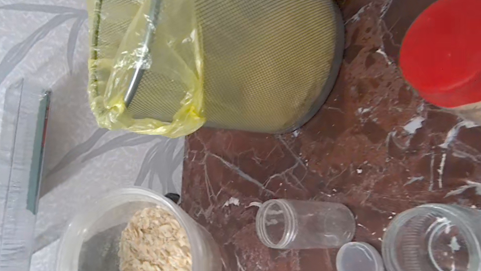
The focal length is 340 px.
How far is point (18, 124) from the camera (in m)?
0.725
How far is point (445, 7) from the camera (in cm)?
23.8
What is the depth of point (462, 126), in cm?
33.7
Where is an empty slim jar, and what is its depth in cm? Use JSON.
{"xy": [304, 223], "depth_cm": 38.0}
